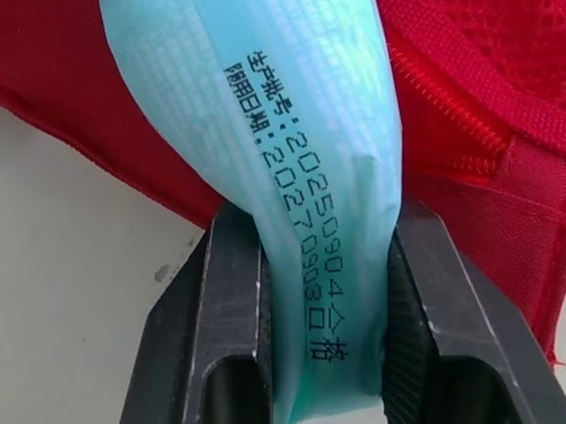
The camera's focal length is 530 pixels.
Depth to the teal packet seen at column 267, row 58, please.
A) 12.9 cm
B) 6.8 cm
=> B
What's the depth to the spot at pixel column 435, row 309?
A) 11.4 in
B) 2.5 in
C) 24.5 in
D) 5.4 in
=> B
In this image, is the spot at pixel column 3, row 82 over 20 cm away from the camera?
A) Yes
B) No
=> B
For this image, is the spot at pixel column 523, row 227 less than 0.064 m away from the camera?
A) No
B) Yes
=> A
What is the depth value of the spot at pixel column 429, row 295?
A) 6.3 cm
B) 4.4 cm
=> A
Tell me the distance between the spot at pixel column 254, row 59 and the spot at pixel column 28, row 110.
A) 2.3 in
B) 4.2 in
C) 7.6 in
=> A
